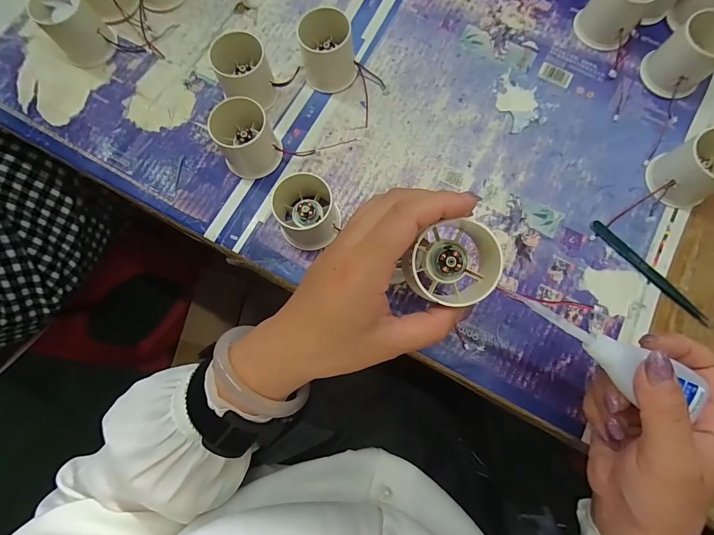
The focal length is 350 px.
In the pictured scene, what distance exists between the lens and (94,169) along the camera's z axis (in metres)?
0.344

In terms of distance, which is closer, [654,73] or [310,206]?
[310,206]

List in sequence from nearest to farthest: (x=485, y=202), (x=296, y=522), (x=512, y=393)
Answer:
(x=296, y=522) < (x=512, y=393) < (x=485, y=202)

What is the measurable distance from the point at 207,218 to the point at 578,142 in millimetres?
372

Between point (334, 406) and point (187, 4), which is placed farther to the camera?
point (187, 4)

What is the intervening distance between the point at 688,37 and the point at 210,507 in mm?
551

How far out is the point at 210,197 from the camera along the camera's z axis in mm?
340

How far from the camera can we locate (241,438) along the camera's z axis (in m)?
0.225

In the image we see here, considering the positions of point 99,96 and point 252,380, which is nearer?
point 252,380

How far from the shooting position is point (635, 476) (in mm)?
196

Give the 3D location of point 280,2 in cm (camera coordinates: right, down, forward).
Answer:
(-8.5, -29.5, 38.8)

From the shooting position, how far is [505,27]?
370 mm

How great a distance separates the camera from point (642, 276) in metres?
0.317

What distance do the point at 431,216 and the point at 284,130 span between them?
9.30 inches

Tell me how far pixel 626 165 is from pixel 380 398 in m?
0.330

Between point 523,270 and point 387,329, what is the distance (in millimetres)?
186

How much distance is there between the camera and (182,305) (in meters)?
0.909

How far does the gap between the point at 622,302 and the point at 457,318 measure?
20.6cm

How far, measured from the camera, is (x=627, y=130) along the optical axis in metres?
0.345

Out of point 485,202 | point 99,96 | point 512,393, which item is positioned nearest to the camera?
point 512,393

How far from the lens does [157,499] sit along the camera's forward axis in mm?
222

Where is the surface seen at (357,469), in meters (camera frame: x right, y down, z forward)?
(0.001, 0.177, 0.304)

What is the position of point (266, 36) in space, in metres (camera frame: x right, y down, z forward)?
(-0.098, -0.250, 0.378)
